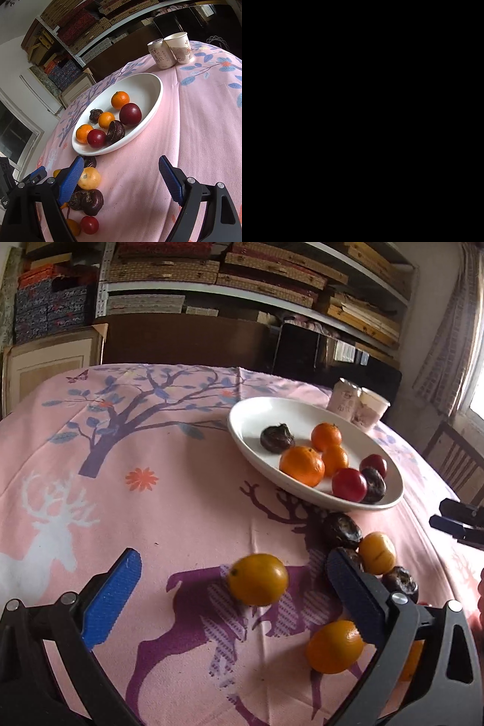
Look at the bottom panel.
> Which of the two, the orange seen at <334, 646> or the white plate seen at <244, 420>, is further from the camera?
white plate
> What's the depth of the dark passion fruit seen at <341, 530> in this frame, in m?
0.187
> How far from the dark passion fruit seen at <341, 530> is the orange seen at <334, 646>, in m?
0.106
